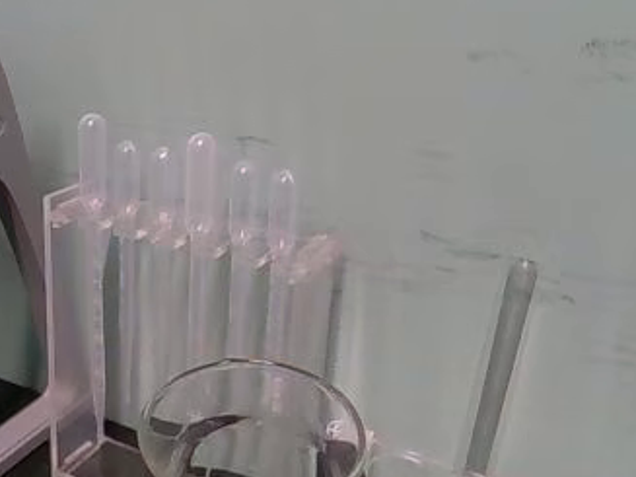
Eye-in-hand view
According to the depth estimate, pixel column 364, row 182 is 40.5 centimetres from the camera.
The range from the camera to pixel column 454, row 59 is 36.9 centimetres.
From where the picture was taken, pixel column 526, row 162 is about 37.1 centimetres away.
